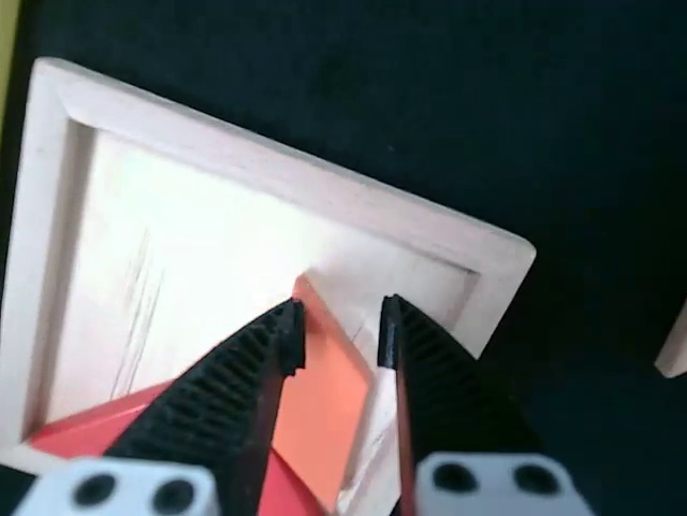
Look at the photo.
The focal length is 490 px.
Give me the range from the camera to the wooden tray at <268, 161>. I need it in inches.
4.5 inches.
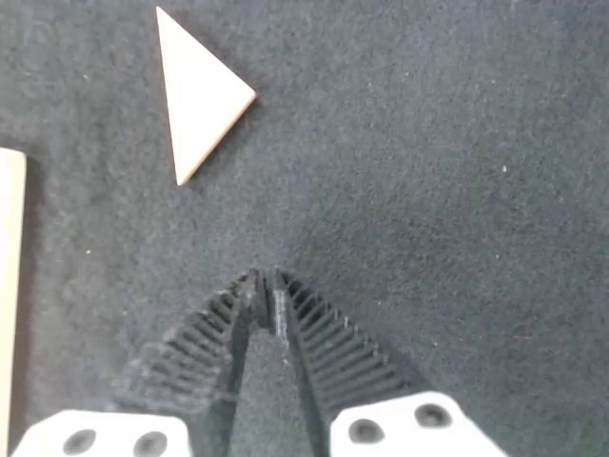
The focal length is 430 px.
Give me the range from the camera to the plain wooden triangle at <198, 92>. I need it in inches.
4.8 inches.
